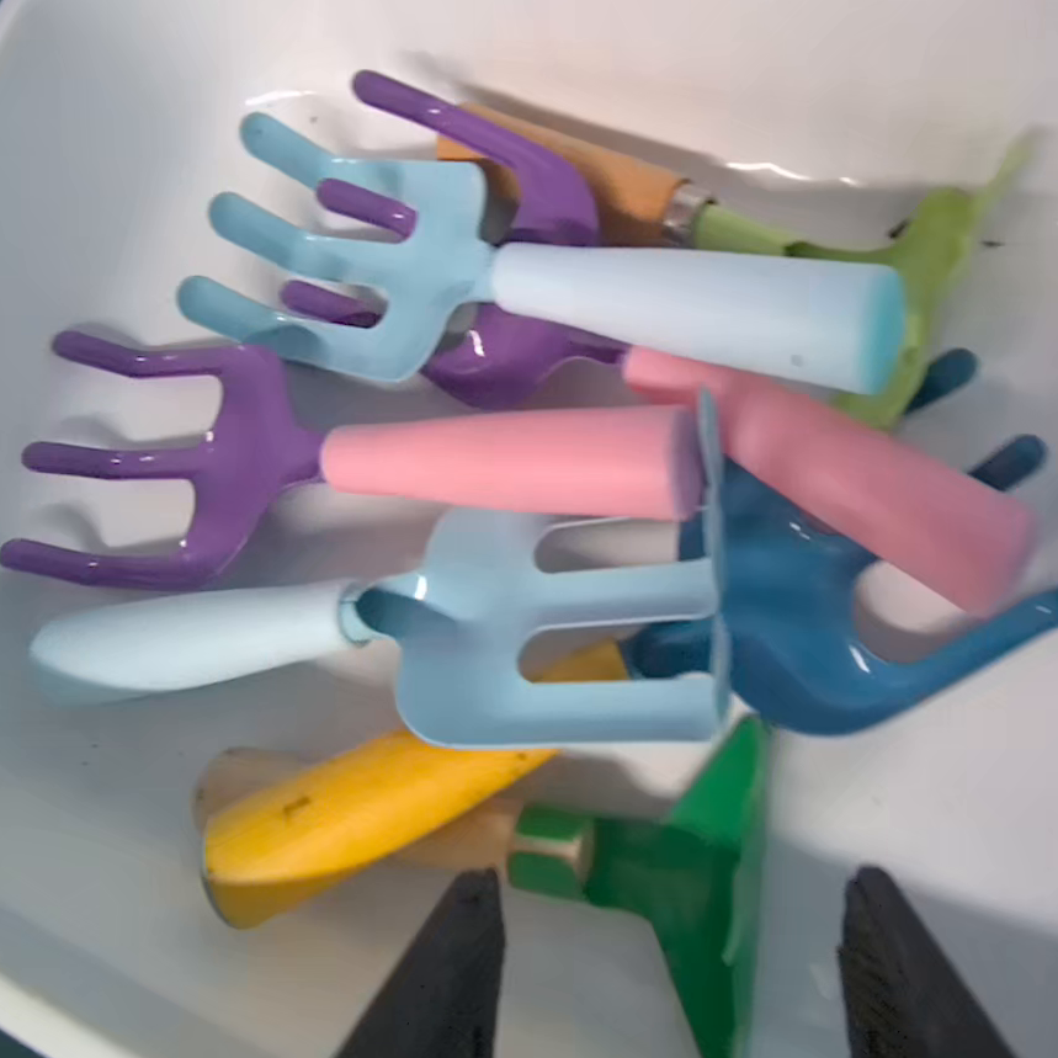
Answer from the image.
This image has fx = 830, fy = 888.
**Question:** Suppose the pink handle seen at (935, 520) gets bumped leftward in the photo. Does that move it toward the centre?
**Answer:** yes

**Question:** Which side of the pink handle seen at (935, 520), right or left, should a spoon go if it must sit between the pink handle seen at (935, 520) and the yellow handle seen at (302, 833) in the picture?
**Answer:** left

